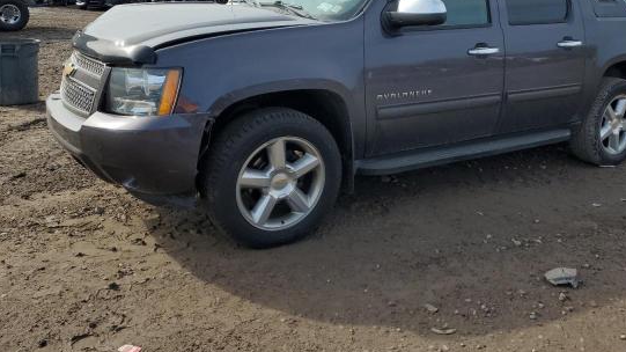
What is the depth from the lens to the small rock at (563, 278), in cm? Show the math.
Opposite edges: (543, 275), (579, 279)
Physical span across the view ~ 20.2 cm
Apparent span = sqrt((579 - 543)**2 + (279 - 275)**2) = 36 px
Focal length ~ 600 px
Distance = focal length * physical span / apparent span = 600 * 20.2 / 36 = 336.7 cm
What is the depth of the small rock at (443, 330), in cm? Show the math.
Opposite edges: (431, 331), (456, 331)
Physical span across the view ~ 11.6 cm
Apparent span = 456 - 431 = 25 px
Distance = focal length * physical span / apparent span = 600 * 11.6 / 25 = 278.4 cm
